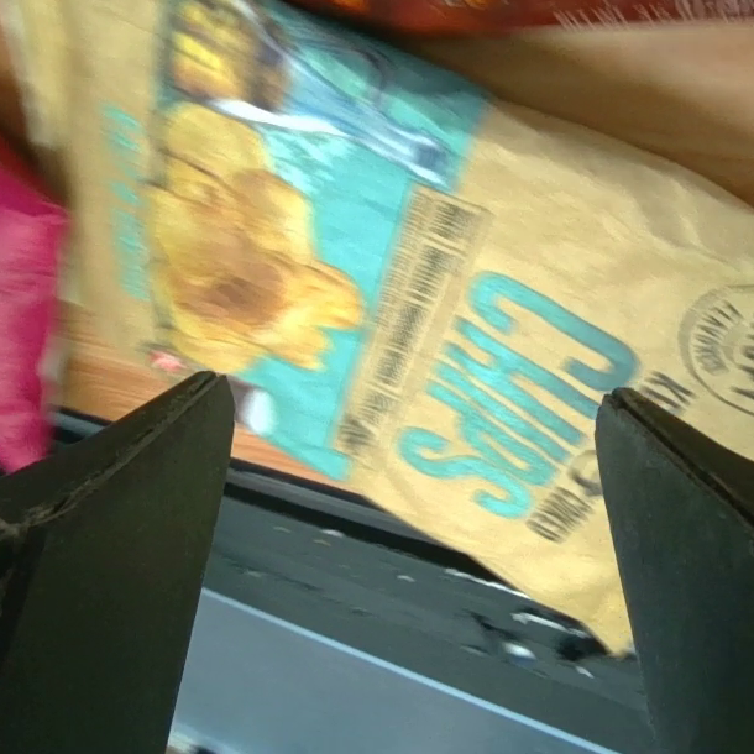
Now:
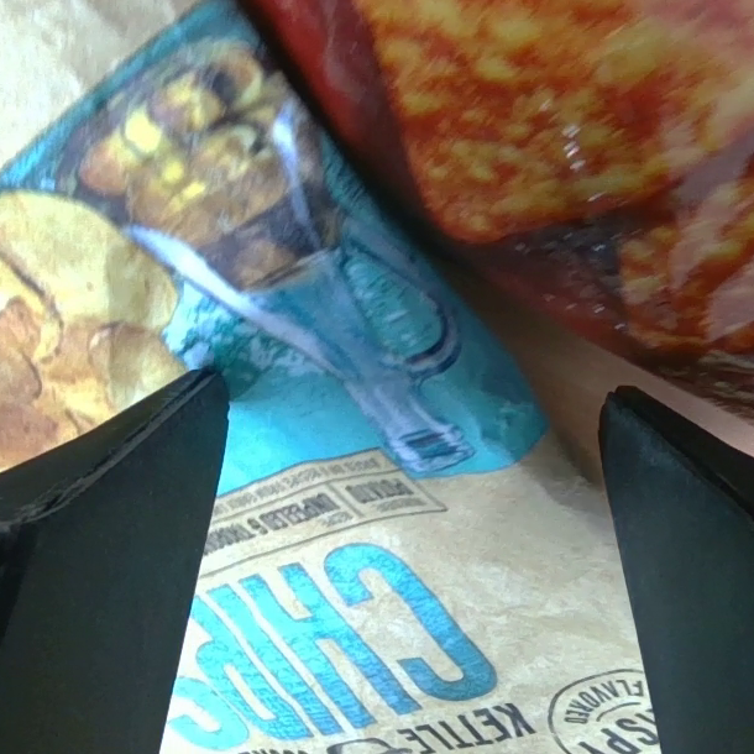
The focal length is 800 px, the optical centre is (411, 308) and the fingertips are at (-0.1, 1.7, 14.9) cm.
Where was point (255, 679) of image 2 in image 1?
[500, 435]
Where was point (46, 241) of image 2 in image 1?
[191, 138]
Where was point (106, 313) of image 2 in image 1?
[238, 168]
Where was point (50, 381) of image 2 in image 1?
[248, 233]
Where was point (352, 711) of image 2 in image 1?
[564, 431]
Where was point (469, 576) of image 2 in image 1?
[548, 264]
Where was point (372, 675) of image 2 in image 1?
[556, 390]
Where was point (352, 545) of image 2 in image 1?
[476, 281]
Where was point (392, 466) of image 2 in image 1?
[431, 192]
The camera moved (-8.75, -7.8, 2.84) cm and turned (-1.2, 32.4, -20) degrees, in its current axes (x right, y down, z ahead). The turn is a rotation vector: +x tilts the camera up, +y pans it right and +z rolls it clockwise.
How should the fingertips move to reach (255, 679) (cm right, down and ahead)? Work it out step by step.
Same point in image 1: (500, 435)
Lens distortion: small
Corrected for the turn = (500, 435) rotated by (1.2, -32.4, 20) degrees = (-25, 371)
Shift in y = 371 - 679 = -308 px
Pixels from centre = 371 - 308 = 63 px
Depth = (focal length * move down - pixels from centre * move ahead) / shift = (800 * (-7.8) - 63 * 2.84) / (-308) = (-6240 - 178.92) / (-308) = -6418.92 / (-308) = 20.8 cm
Right of the camera = (x - centre x) * depth / focal length = (255 - 411) * 20.8 / 800 = -4.1 cm
Down from the camera = (y - centre y) * depth / focal length = (679 - 308) * 20.8 / 800 = 9.6 cm
Offset = (right, down, depth) - fingertips = (-4.1, 9.6, 20.8) - (-0.1, 1.7, 14.9) = (-4.0, 7.9, 5.9) cm
Between the fingers? no
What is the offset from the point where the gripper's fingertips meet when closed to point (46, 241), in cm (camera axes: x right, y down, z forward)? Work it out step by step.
Same point in image 1: (191, 138)
Lens distortion: small
Corrected for the turn = (191, 138) rotated by (1.2, -32.4, 20) degrees = (-334, -141)
Shift in y = -141 - 241 = -382 px
Pixels from centre = -141 - 308 = -449 px
Depth = (focal length * move down - pixels from centre * move ahead) / shift = (800 * (-7.8) - (-449) * 2.84) / (-382) = (-6240 - (-1275.16)) / (-382) = -4964.84 / (-382) = 13.0 cm
Right of the camera = (x - centre x) * depth / focal length = (46 - 411) * 13.0 / 800 = -5.9 cm
Down from the camera = (y - centre y) * depth / focal length = (241 - 308) * 13.0 / 800 = -1.1 cm
Offset = (right, down, depth) - fingertips = (-5.9, -1.1, 13.0) - (-0.1, 1.7, 14.9) = (-5.8, -2.8, -1.9) cm
Between the fingers? no
